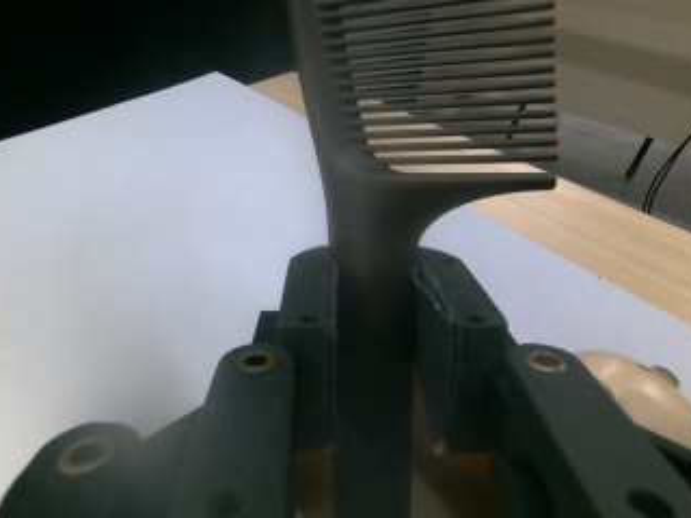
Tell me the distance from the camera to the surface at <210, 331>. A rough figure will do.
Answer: 21 centimetres
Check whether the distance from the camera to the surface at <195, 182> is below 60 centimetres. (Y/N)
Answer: Y
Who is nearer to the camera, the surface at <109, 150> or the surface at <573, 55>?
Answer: the surface at <109, 150>
